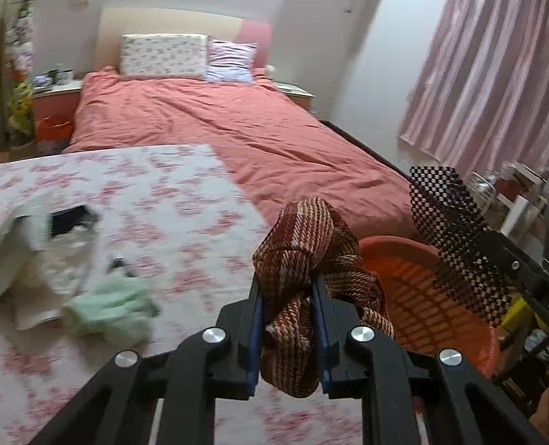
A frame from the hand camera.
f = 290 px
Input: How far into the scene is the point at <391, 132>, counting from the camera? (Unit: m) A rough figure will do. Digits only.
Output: 2.6
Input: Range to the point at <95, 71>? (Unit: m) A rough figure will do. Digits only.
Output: 1.6
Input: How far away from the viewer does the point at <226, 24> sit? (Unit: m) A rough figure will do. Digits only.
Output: 2.0
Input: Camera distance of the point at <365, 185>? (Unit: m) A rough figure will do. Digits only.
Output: 1.1
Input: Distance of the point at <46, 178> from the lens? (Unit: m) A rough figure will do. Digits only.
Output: 0.3
